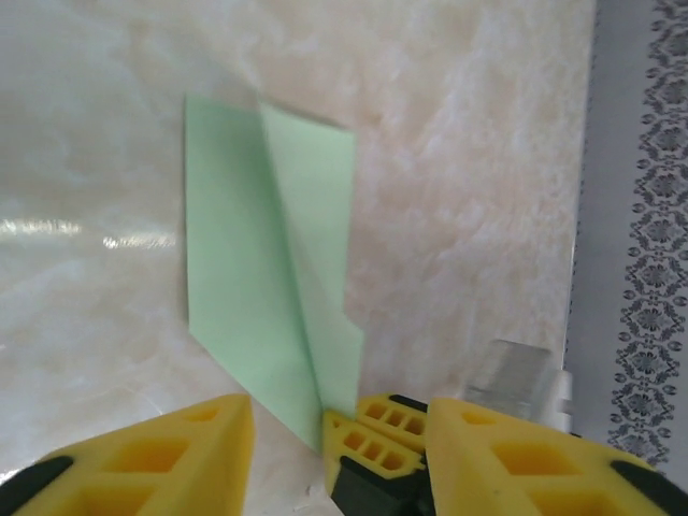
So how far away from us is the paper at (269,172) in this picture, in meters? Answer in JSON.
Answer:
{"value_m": 0.199}
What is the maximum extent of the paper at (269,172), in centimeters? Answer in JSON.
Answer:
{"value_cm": 15.5}
